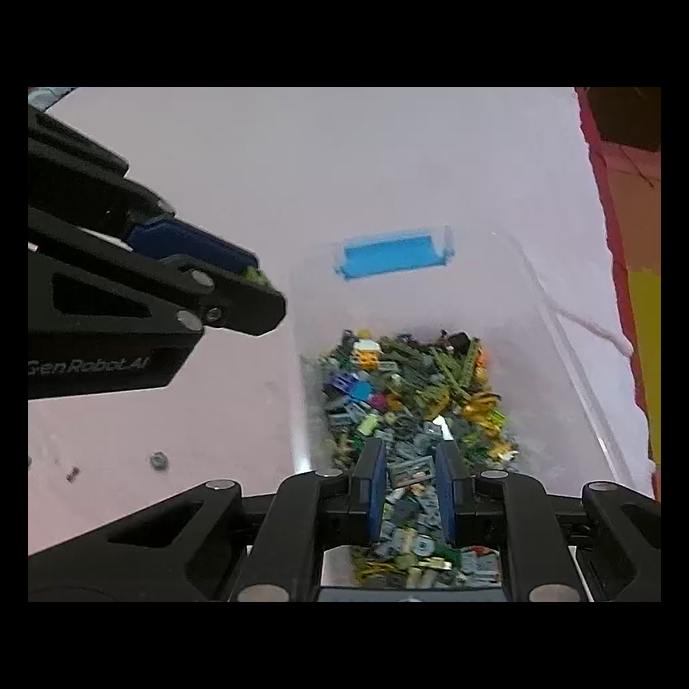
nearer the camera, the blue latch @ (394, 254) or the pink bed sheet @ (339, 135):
the blue latch
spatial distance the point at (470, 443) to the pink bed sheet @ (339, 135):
57.4 cm
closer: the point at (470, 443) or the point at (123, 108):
the point at (470, 443)
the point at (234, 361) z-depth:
49.1 cm
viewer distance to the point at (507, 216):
61.6 cm
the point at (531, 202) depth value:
63.3 cm
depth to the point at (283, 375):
47.9 cm
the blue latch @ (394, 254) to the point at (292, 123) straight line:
50.6 cm
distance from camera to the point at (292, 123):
80.1 cm
